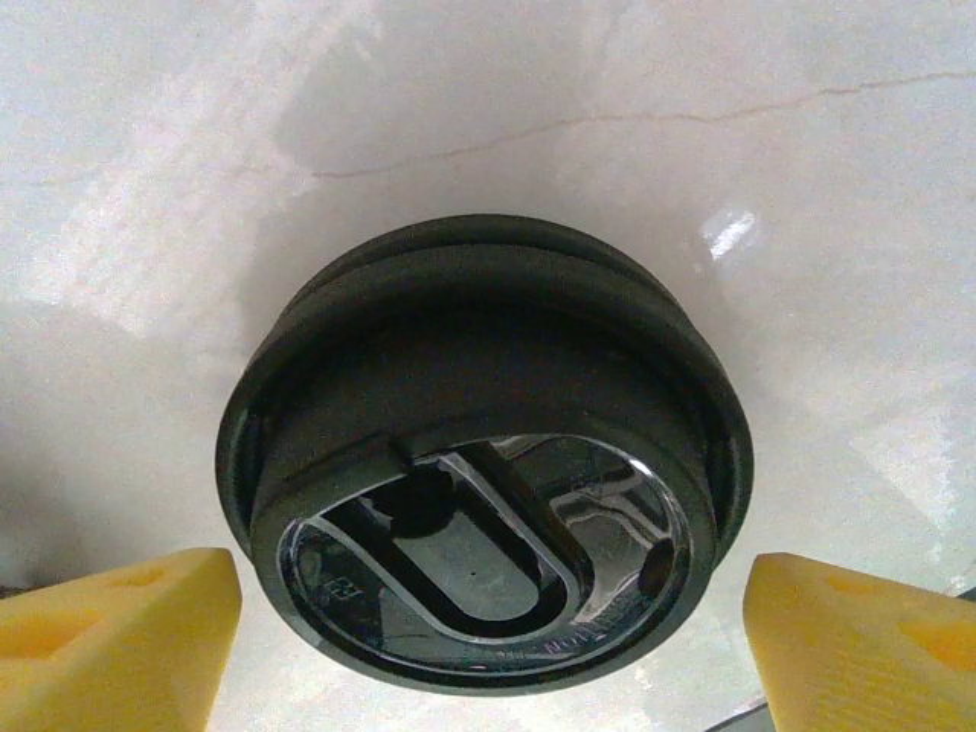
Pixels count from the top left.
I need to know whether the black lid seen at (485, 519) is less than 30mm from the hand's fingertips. yes
